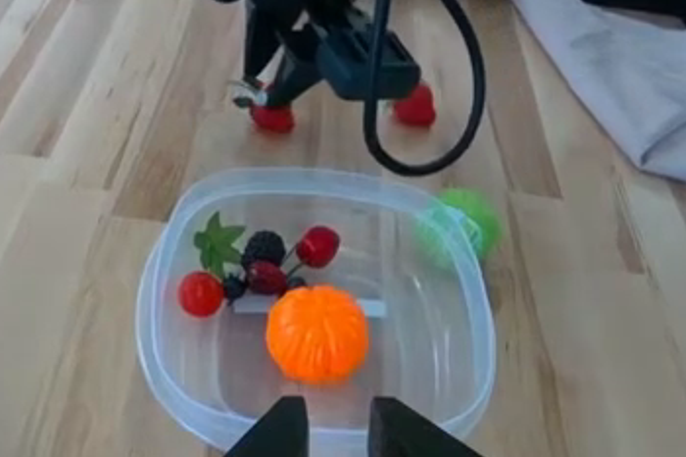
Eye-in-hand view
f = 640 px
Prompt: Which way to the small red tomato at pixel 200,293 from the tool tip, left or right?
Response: Left!

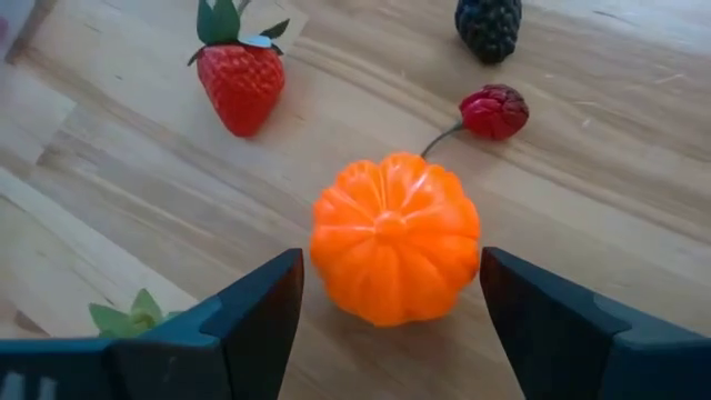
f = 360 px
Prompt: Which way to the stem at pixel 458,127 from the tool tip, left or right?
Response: Right!

